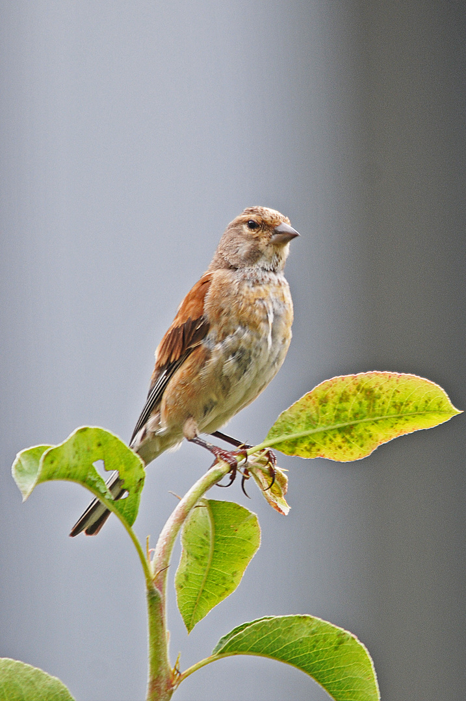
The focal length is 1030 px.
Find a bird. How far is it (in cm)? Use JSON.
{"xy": [216, 347], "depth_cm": 38.7}
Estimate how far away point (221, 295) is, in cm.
39.4
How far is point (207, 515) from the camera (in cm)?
30.5
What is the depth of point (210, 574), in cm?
30.1
